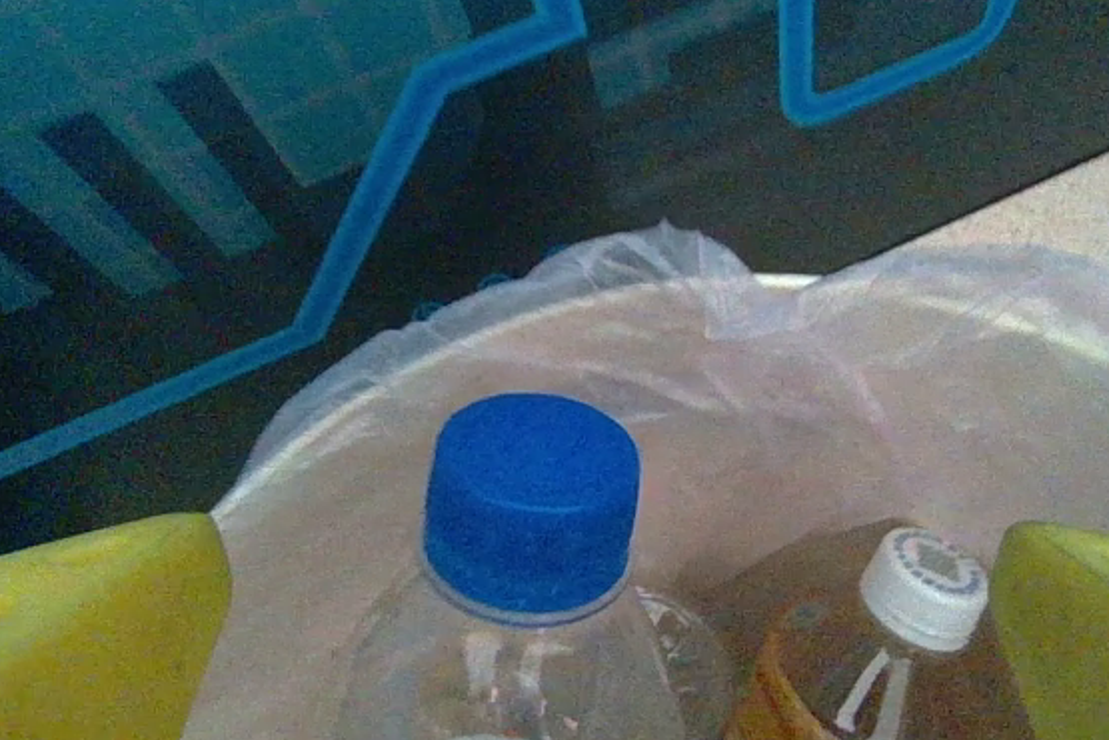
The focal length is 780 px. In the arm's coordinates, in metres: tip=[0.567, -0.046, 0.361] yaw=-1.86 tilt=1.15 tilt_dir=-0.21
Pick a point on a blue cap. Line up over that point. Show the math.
Blue cap: pixel (532, 505)
Going straight down, the gripper lands at: (645, 632)
Offset right in the picture: about -0.011 m
Offset up in the picture: about 0.010 m
Picture right, in the arm's axes = (cos(yaw), sin(yaw)) = (cos(-1.86), sin(-1.86)) = (-0.285, -0.958)
Picture up, in the arm's axes = (-sin(yaw), cos(yaw)) = (0.958, -0.285)
Move = offset right * picture right + offset up * picture up = -0.011 * (-0.285, -0.958) + 0.010 * (0.958, -0.285) = (0.013, 0.008) m
Target = tip + move = (0.567, -0.046) + (0.013, 0.008) = (0.580, -0.038) m
Distance to move = sqrt(0.013^2 + 0.008^2) = 0.015 m
Lined up before moving (within 0.02 m)? 0.015 < 0.02, so yes
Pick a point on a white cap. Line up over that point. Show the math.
White cap: pixel (922, 585)
Going straight down, the gripper lands at: (645, 632)
Offset right in the picture: about 0.063 m
Offset up in the picture: about 0.034 m
Picture right, in the arm's axes = (cos(yaw), sin(yaw)) = (cos(-1.86), sin(-1.86)) = (-0.285, -0.958)
Picture up, in the arm's axes = (-sin(yaw), cos(yaw)) = (0.958, -0.285)
Move = offset right * picture right + offset up * picture up = 0.063 * (-0.285, -0.958) + 0.034 * (0.958, -0.285) = (0.015, -0.070) m
Target = tip + move = (0.567, -0.046) + (0.015, -0.070) = (0.582, -0.116) m
Distance to move = sqrt(0.015^2 + (-0.070)^2) = 0.072 m
Lined up before moving (within 0.02 m)? 0.072 >= 0.02, so no
